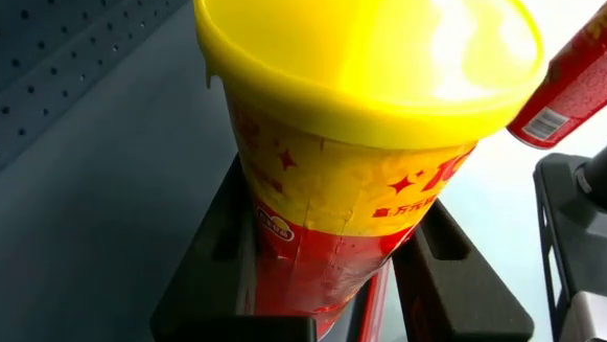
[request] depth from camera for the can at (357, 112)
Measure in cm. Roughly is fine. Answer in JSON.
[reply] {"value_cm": 5}
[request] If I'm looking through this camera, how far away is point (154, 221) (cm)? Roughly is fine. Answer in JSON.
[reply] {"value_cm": 25}
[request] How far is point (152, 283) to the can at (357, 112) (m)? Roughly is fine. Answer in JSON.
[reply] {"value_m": 0.23}
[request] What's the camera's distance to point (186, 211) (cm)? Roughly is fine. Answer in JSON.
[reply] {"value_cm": 26}
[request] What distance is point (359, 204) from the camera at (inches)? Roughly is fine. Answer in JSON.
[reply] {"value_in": 3}
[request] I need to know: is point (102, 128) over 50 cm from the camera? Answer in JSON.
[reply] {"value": false}
